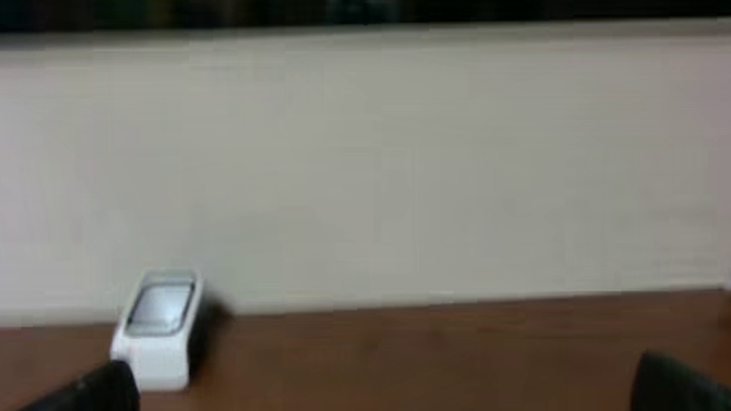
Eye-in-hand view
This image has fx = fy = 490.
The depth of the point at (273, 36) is 57 centimetres.
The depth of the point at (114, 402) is 8 centimetres.
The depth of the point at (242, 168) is 62 centimetres.
